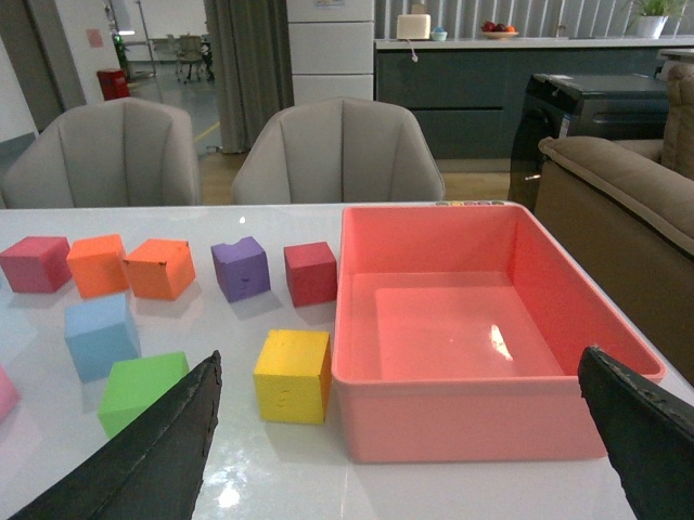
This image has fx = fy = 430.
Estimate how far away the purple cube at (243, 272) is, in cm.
57.1
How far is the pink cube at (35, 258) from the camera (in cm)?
62.5
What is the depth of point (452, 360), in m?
0.47
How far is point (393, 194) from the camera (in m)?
1.03
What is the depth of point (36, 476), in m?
0.37
